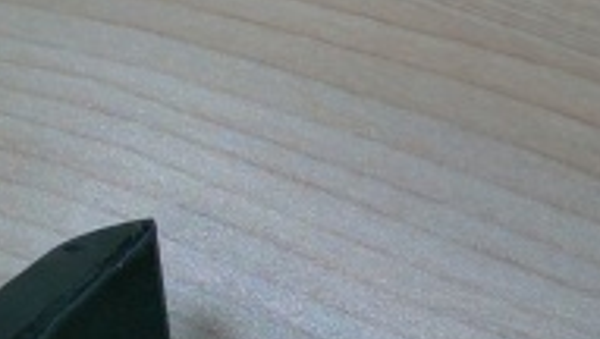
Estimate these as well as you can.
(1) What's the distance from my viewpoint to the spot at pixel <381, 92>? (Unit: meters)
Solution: roughly 0.118 m
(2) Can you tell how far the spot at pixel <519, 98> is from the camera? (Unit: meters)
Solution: roughly 0.113 m
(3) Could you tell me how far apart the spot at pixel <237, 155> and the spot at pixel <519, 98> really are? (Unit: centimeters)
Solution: roughly 4.9 cm
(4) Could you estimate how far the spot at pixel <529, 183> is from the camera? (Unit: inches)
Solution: roughly 4.1 in
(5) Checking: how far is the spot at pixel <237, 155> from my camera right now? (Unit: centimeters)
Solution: roughly 11.7 cm
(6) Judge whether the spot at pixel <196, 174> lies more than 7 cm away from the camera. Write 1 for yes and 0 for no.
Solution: 1
